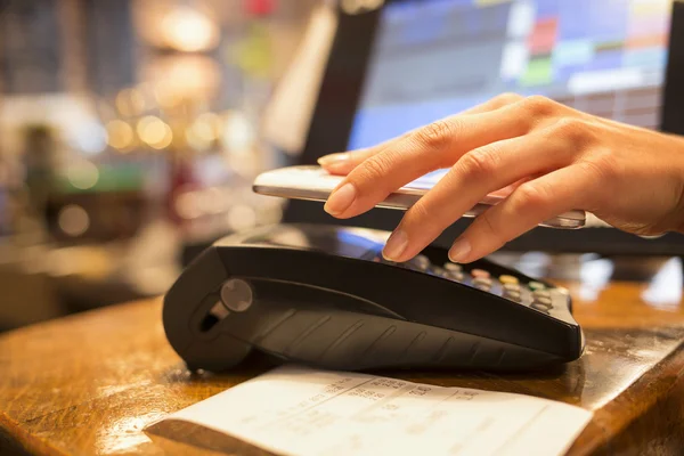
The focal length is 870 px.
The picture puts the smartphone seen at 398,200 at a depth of 36 cm.
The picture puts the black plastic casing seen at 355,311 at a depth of 36 cm.
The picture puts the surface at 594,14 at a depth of 54 cm.
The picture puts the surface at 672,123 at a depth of 51 cm.
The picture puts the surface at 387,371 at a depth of 37 cm.
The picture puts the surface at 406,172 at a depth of 36 cm.
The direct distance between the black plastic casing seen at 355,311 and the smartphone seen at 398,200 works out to 5 cm.
